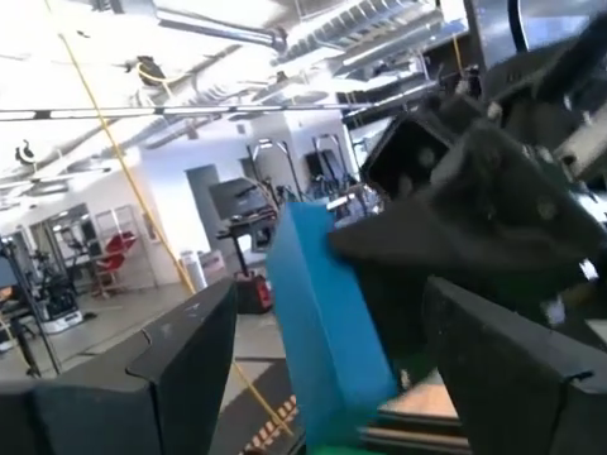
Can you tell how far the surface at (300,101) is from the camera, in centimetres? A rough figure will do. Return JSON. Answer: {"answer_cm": 554}
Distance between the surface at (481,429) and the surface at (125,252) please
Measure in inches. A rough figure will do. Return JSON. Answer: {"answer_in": 229}
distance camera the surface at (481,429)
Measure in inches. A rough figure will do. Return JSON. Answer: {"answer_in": 3}
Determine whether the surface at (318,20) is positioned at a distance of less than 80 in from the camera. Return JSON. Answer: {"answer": false}
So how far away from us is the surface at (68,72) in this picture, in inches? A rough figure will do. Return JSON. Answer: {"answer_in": 155}
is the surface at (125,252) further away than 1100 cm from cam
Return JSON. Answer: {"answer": false}
